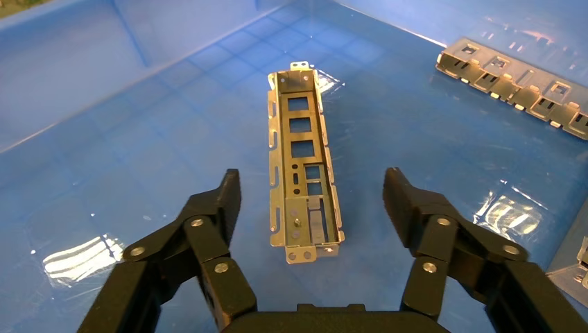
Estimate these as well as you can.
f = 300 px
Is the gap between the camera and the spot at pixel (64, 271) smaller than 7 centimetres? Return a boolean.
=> false
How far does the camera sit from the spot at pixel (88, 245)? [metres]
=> It's roughly 0.19 metres from the lens.
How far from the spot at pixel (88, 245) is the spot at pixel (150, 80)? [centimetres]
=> Approximately 14 centimetres.
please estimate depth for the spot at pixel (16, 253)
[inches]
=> The camera is 7 inches from the spot at pixel (16, 253).
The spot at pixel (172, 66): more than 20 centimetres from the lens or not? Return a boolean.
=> true
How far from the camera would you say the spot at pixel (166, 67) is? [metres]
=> The camera is 0.27 metres from the spot at pixel (166, 67).
